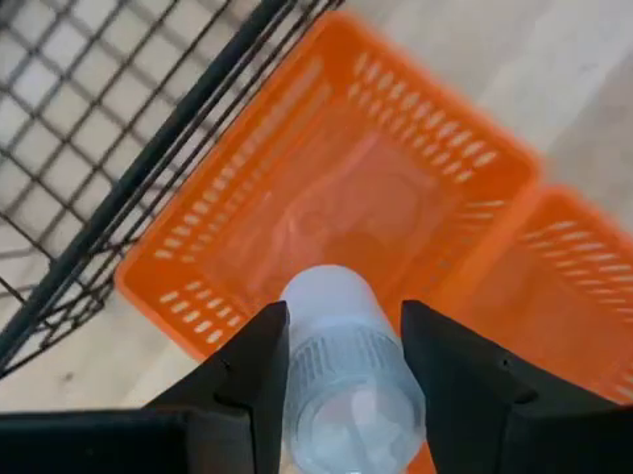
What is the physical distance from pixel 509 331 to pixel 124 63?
26.3cm

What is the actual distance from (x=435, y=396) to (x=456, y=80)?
0.644 ft

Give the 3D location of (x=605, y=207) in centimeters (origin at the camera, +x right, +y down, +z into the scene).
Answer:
(15.2, -1.6, 22.6)

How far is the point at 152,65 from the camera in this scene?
0.806 ft

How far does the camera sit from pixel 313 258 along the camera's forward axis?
23.4cm

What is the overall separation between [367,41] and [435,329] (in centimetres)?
14.0

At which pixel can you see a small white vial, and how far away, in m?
(336, 362), 0.091 m

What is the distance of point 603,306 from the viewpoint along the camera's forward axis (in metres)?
0.220

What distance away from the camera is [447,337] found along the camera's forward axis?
82mm

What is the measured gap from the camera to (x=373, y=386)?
8.6 centimetres

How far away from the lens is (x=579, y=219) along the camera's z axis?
0.577 ft

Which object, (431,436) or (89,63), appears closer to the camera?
(431,436)

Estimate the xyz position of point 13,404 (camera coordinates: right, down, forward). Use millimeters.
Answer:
(-178, 99, 243)

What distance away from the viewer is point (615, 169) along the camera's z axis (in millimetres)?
226

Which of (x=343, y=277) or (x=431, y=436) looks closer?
(x=431, y=436)

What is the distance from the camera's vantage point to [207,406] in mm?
57

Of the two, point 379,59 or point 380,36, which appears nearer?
point 379,59

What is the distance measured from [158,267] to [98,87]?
0.123 metres
